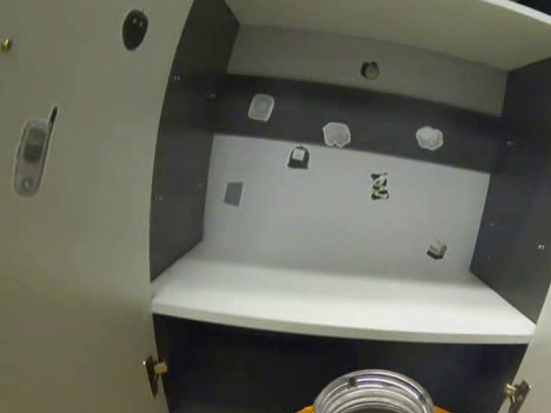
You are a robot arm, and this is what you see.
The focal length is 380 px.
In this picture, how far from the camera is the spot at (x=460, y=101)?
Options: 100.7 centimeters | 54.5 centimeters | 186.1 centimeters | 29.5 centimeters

54.5 centimeters

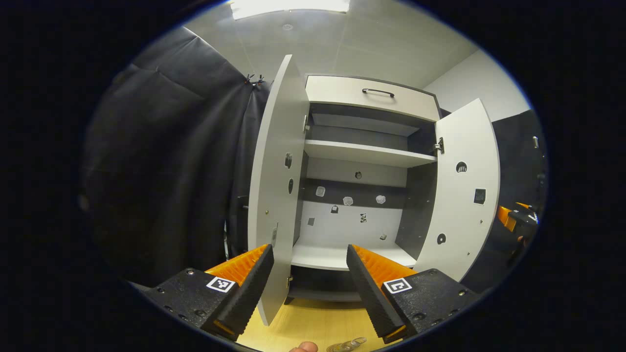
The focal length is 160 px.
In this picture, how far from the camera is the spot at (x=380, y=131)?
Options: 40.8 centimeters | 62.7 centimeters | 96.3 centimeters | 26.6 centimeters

62.7 centimeters

